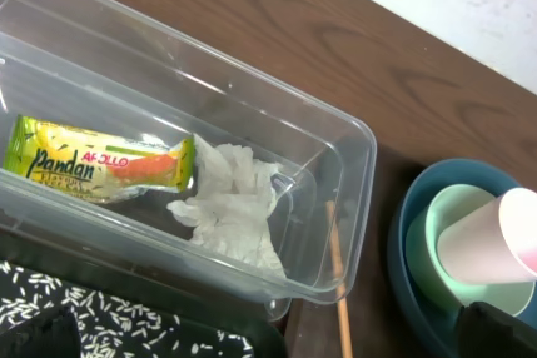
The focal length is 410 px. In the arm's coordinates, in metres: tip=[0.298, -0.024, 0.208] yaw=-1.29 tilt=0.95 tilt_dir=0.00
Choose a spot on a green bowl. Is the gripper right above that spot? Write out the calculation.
Green bowl: pixel (458, 199)
Where the gripper would land: (148, 355)
Gap right in the image ~ 0.251 m
Gap up in the image ~ 0.135 m
Image right, in the arm's axes = (cos(yaw), sin(yaw)) = (cos(-1.29), sin(-1.29)) = (0.277, -0.961)
Image up, in the arm's axes = (-sin(yaw), cos(yaw)) = (0.961, 0.277)
Move = gap right * image right + gap up * image up = 0.251 * (0.277, -0.961) + 0.135 * (0.961, 0.277) = (0.199, -0.204) m
New position = tip + move = (0.298, -0.024) + (0.199, -0.204) = (0.497, -0.228) m
Length of the move = sqrt(0.199**2 + (-0.204)**2) = 0.285 m
Lined up (within 0.02 m)? 0.285 >= 0.02, so no
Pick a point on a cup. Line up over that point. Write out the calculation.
Cup: pixel (506, 245)
Where the gripper would land: (148, 355)
Gap right in the image ~ 0.242 m
Gap up in the image ~ 0.078 m
Image right, in the arm's axes = (cos(yaw), sin(yaw)) = (cos(-1.29), sin(-1.29)) = (0.277, -0.961)
Image up, in the arm's axes = (-sin(yaw), cos(yaw)) = (0.961, 0.277)
Move = gap right * image right + gap up * image up = 0.242 * (0.277, -0.961) + 0.078 * (0.961, 0.277) = (0.142, -0.211) m
New position = tip + move = (0.298, -0.024) + (0.142, -0.211) = (0.440, -0.235) m
Length of the move = sqrt(0.142**2 + (-0.211)**2) = 0.254 m
Lined up before moving (within 0.02 m)? 0.254 >= 0.02, so no
